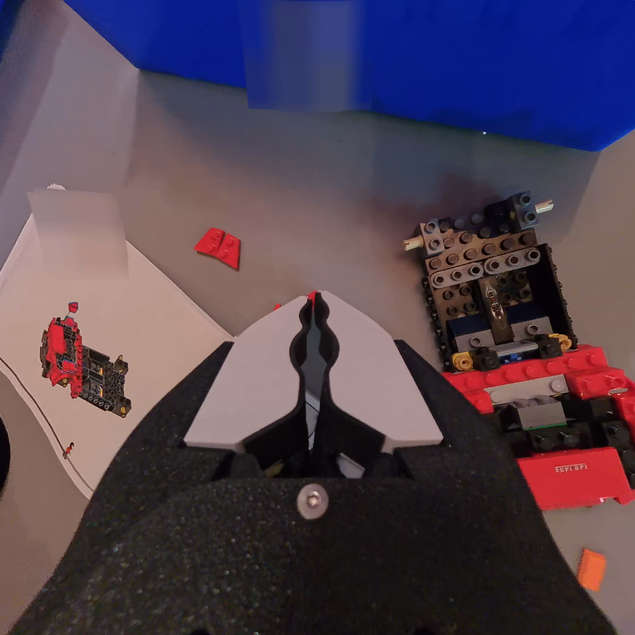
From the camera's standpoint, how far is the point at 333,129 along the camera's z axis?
149mm

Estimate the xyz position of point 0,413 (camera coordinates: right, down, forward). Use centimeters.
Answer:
(-22.8, 6.9, 19.2)

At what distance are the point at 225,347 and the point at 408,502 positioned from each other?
69 mm

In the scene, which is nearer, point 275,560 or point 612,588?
point 275,560

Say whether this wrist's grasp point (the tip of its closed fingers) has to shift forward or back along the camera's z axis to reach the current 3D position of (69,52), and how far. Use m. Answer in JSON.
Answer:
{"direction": "forward", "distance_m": 0.043}

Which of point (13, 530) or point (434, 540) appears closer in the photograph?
point (434, 540)

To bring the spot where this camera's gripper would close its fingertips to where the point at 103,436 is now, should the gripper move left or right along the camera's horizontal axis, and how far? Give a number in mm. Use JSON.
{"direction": "left", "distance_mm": 126}

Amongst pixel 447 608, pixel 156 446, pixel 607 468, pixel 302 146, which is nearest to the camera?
pixel 447 608

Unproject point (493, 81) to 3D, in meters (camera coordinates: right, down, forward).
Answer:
(0.065, -0.087, 0.099)

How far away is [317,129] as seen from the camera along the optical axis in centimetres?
15.1

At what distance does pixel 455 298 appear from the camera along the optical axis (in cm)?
13.4

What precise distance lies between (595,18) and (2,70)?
1.146 feet

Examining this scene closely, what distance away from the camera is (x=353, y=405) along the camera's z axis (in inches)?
2.83

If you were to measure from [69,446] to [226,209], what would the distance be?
0.173 m

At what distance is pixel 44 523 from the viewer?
0.181 meters

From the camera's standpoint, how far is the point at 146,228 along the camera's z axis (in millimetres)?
172

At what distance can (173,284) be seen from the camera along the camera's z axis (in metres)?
0.164

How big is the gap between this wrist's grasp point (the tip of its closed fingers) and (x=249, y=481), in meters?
0.101

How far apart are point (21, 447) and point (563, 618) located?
289mm

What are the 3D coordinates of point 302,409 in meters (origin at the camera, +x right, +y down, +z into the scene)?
(-0.004, 0.025, 0.072)

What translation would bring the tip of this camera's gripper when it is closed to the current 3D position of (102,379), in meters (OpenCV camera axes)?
(-0.131, 0.048, 0.020)

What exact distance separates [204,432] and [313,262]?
0.106m

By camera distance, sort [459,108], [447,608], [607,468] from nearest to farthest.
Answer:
[447,608], [607,468], [459,108]

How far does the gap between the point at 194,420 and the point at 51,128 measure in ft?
0.833

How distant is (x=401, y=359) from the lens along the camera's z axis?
0.087 metres

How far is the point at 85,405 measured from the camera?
0.540 ft

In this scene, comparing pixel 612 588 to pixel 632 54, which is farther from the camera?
pixel 612 588
